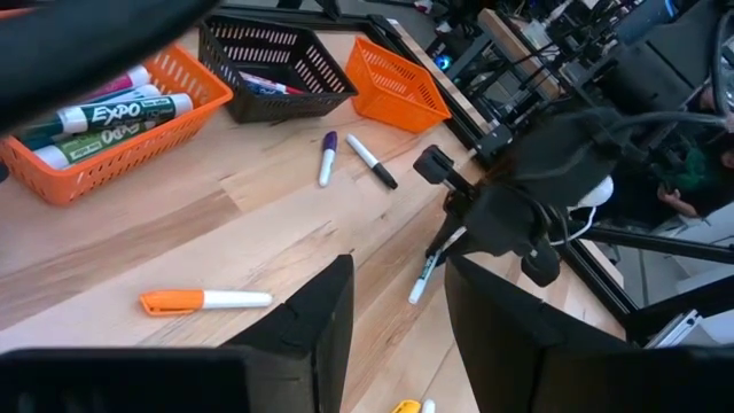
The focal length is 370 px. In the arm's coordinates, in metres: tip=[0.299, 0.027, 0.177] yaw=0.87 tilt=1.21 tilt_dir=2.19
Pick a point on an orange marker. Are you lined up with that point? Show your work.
Orange marker: pixel (174, 302)
Where the gripper would land if lowered vertically: below the picture
Offset right in the picture ≈ -0.047 m
Offset up in the picture ≈ 0.064 m
Picture right, in the arm's axes = (cos(yaw), sin(yaw)) = (cos(0.87), sin(0.87)) = (0.645, 0.764)
Picture up, in the arm's axes = (-sin(yaw), cos(yaw)) = (-0.764, 0.645)
Move = offset right × picture right + offset up × picture up = -0.047 × (0.645, 0.764) + 0.064 × (-0.764, 0.645) = (-0.079, 0.005) m
Target = tip + move = (0.299, 0.027) + (-0.079, 0.005) = (0.220, 0.032) m
Distance to move = √((-0.079)² + 0.005²) = 0.079 m
Lined up (within 0.02 m)? 0.079 ≥ 0.02, so no
